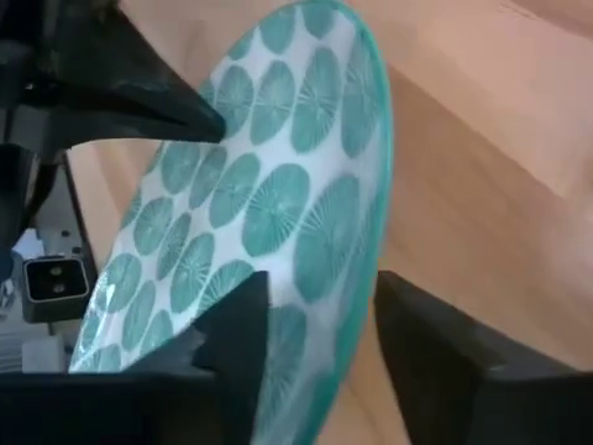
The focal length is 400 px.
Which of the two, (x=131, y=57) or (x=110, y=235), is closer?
(x=131, y=57)

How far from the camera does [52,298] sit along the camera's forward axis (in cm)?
30.8

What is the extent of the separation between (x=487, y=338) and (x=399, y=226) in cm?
6.5

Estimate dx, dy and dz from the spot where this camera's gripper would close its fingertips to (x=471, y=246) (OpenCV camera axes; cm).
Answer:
(3.9, -1.1, 0.4)

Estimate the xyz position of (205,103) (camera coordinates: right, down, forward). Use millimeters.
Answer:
(-43, -56, 187)

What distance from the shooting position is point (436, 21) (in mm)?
123

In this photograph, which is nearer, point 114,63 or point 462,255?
point 462,255

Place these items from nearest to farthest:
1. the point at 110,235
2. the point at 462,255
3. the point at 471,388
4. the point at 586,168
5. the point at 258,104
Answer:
1. the point at 471,388
2. the point at 586,168
3. the point at 462,255
4. the point at 258,104
5. the point at 110,235

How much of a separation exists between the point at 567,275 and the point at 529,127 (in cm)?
3.8

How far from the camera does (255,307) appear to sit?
3.31 inches

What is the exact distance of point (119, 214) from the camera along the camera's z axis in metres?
0.321

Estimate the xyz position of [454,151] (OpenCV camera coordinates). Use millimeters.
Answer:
(46, -21, 118)

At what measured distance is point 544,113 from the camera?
101 mm

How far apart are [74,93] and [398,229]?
14.0 centimetres

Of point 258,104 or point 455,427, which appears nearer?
point 455,427

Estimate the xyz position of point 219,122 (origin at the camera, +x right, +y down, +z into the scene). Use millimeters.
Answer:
(-36, -46, 185)

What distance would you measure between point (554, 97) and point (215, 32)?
182 mm

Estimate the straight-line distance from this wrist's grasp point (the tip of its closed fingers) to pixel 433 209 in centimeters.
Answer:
4.0

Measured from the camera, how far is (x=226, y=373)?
60 mm

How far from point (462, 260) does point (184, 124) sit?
0.436 feet

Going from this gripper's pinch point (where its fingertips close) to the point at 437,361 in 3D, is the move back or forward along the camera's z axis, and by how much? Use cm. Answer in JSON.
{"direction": "back", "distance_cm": 3.9}

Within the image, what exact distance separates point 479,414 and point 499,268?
5.8 centimetres

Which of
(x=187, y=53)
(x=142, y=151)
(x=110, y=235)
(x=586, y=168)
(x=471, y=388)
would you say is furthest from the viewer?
(x=110, y=235)

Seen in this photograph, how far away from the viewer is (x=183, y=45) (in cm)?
25.2

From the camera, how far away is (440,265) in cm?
12.0

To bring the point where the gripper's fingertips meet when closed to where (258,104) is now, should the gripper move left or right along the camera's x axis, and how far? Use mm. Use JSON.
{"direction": "left", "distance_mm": 26}

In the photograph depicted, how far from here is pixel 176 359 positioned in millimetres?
61
